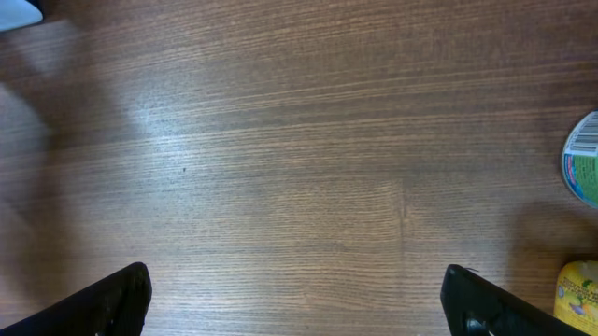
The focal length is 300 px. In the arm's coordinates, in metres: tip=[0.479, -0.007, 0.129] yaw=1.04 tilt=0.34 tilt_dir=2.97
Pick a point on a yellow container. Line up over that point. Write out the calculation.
Yellow container: at (576, 304)
Spot straight below the gripper: (319, 193)
Gap right in the picture ≈ 0.155 m
Gap up in the picture ≈ -0.054 m
Picture right, in the arm's axes = (cos(yaw), sin(yaw)) = (cos(1.04), sin(1.04)) = (0.506, 0.862)
Picture up, in the arm's axes = (-sin(yaw), cos(yaw)) = (-0.862, 0.506)
Move = gap right × picture right + gap up × picture up = 0.155 × (0.506, 0.862) + (-0.054) × (-0.862, 0.506) = (0.125, 0.106) m
Target = tip + move = (0.479, -0.007) + (0.125, 0.106) = (0.604, 0.099) m
Distance to move = √(0.125² + 0.106²) = 0.164 m
Already lined up (within 0.02 m)? 0.164 ≥ 0.02, so no
